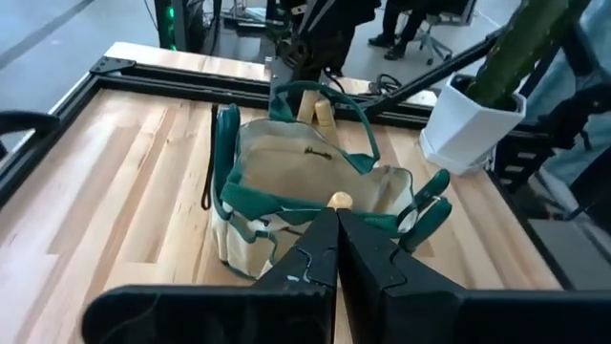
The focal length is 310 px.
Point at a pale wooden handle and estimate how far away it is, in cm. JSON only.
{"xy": [310, 96], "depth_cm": 34.3}
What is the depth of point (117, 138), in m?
0.472
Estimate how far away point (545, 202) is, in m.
2.141
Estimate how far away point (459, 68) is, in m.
0.568
